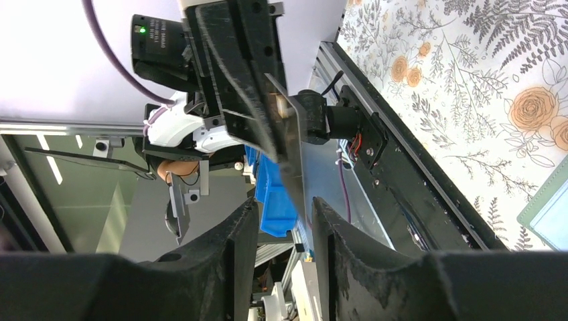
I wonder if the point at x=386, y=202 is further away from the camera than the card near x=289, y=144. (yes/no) Yes
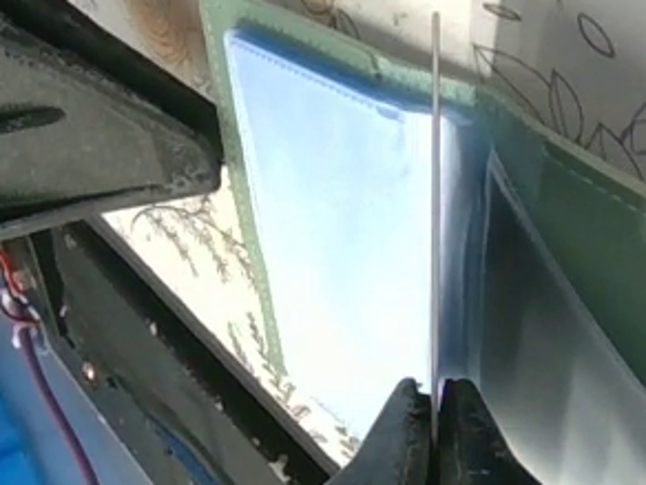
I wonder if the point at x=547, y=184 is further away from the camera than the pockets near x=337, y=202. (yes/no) No
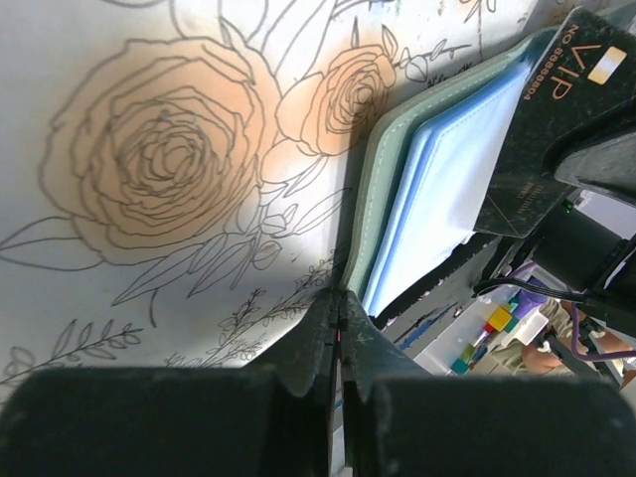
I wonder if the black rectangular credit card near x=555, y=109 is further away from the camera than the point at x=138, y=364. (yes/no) Yes
